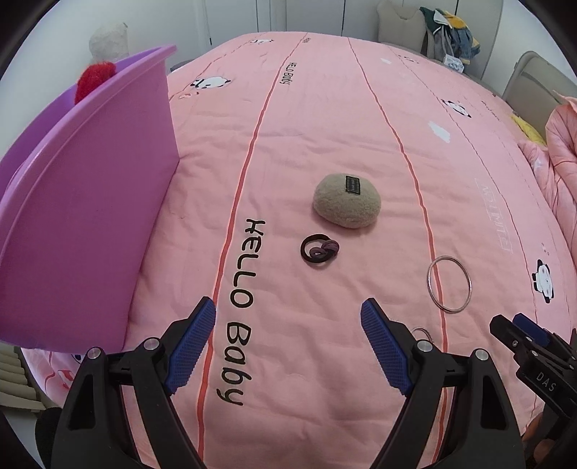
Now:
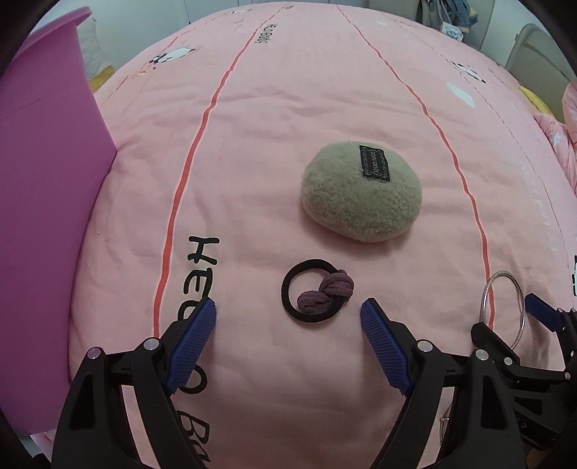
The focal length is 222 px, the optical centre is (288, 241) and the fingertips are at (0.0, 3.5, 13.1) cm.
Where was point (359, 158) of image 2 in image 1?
[345, 182]
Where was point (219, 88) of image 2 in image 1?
[258, 125]
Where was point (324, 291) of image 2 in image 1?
[323, 247]
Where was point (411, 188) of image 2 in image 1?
[372, 199]
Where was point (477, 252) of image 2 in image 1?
[424, 241]
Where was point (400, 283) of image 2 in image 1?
[366, 251]
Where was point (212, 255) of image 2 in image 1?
[260, 230]
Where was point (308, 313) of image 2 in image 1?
[315, 257]
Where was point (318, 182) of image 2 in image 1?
[322, 193]
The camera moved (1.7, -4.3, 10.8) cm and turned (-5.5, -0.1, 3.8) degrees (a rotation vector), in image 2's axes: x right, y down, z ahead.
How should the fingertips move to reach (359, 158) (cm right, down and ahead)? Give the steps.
Match in image 1: (345, 182)
Lens distortion: small
Without the rotation = (345, 182) rotated by (5.5, 0.1, -3.8) degrees = (342, 155)
Disparity in x = 342 - 359 = -17 px
Pixels from centre = 342 - 288 = 54 px
Depth = (focal length * move right - pixels from centre * move ahead) / disparity = (222 * 1.7 - 54 * 10.8) / (-17) = (377.4 - 583.2) / (-17) = -205.8 / (-17) = 12.1 cm
Right of the camera ≈ 4.2 cm
Down from the camera ≈ -4.9 cm
Offset = (right, down, depth) - fingertips = (4.2, -4.9, 12.1) - (0.0, 3.5, 13.1) = (4.2, -8.4, -1.0) cm
If I closed now, would that point be between the fingertips? no
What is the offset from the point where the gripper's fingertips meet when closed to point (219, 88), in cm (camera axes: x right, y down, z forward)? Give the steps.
Match in image 1: (258, 125)
Lens distortion: too large to triangulate
Depth by eye ≈ 20.7 cm
Right of the camera ≈ -8.2 cm
Down from the camera ≈ -18.1 cm
Offset = (right, down, depth) - fingertips = (-8.2, -18.1, 20.7) - (0.0, 3.5, 13.1) = (-8.2, -21.6, 7.6) cm
If I closed now, would that point be between the fingertips? no
